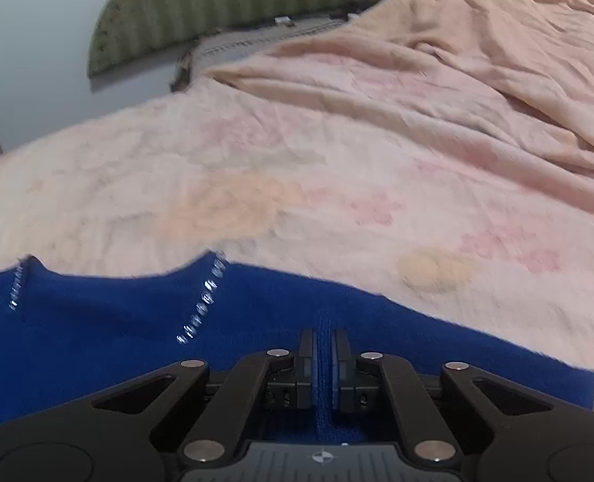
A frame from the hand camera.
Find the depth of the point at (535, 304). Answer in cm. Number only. 15
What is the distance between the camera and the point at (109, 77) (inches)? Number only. 47
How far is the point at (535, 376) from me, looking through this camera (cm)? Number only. 12
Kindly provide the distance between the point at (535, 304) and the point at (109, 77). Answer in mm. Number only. 1439
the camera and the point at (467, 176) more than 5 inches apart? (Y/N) Y
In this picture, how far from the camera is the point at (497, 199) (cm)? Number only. 21
